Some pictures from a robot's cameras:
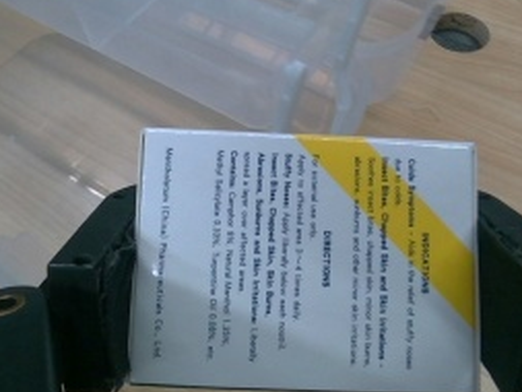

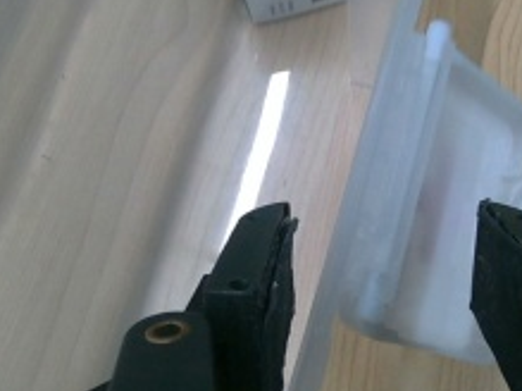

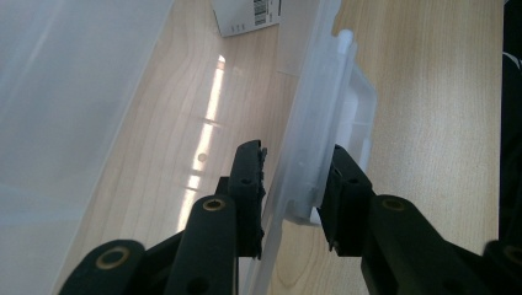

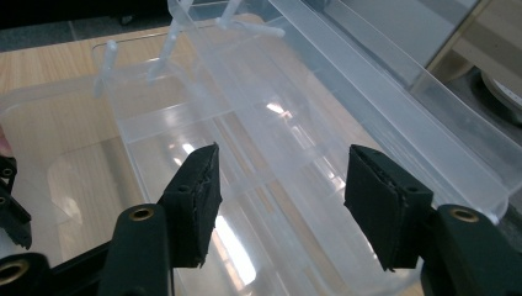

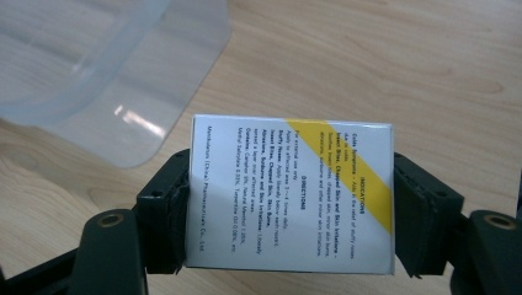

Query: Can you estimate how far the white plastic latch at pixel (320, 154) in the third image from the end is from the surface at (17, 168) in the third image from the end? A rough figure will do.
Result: Going straight from the surface at (17, 168) in the third image from the end to the white plastic latch at pixel (320, 154) in the third image from the end covers 8 inches.
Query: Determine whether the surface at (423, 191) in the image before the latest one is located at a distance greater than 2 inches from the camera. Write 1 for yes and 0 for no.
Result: 1
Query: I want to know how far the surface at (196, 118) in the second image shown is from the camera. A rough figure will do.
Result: The surface at (196, 118) in the second image shown sits 9 inches from the camera.
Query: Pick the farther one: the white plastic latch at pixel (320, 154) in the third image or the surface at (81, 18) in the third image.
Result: Of the two, the white plastic latch at pixel (320, 154) in the third image and the surface at (81, 18) in the third image, the farther is the surface at (81, 18) in the third image.
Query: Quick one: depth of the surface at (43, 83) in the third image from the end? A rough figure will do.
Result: The camera depth at the surface at (43, 83) in the third image from the end is 8 inches.
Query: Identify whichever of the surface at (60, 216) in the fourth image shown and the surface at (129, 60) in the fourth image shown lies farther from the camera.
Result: Of the surface at (60, 216) in the fourth image shown and the surface at (129, 60) in the fourth image shown, the one farther from the camera is the surface at (129, 60) in the fourth image shown.
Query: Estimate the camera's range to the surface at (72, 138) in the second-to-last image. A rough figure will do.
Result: The camera sees the surface at (72, 138) in the second-to-last image at a depth of 14 inches.
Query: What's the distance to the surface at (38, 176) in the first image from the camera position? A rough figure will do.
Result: Along the camera's viewing axis, the surface at (38, 176) in the first image is 13 inches out.
